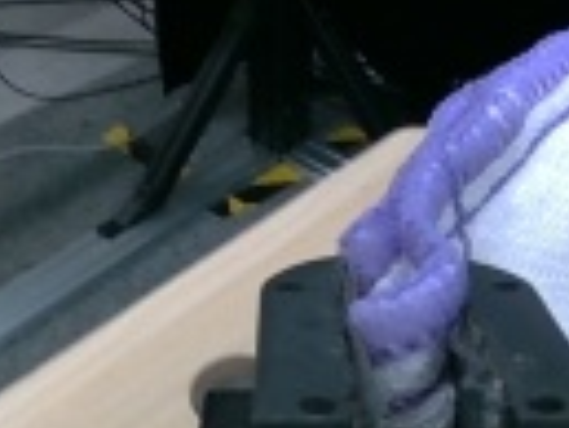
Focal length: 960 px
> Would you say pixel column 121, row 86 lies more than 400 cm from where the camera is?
nope
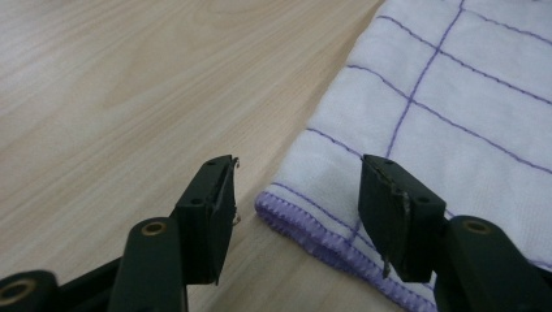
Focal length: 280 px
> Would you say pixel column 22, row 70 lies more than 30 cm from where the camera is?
nope
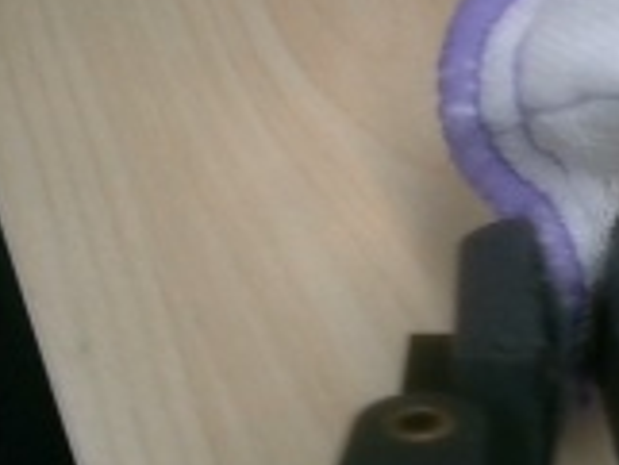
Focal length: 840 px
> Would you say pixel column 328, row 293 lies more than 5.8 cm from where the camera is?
yep
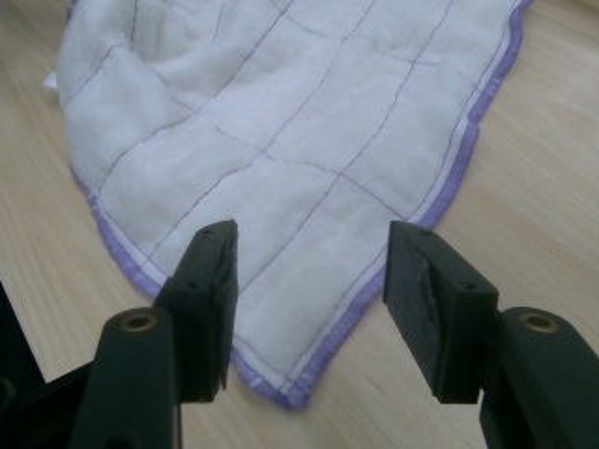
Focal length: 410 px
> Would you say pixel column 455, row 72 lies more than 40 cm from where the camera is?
nope
